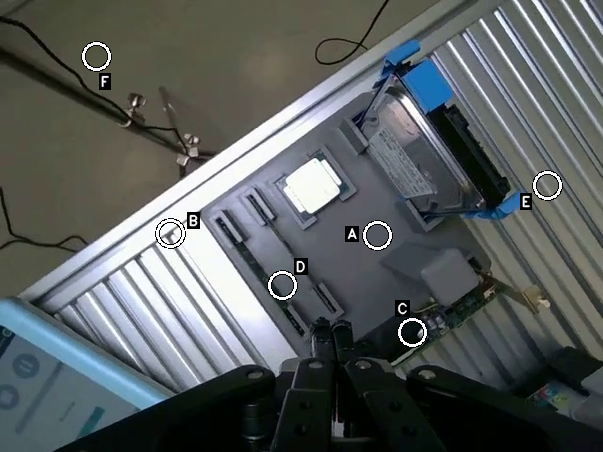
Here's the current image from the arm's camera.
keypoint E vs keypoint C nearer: keypoint C
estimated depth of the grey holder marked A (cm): 36.4
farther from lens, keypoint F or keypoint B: keypoint F
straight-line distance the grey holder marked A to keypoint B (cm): 20.7
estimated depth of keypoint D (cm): 36.5
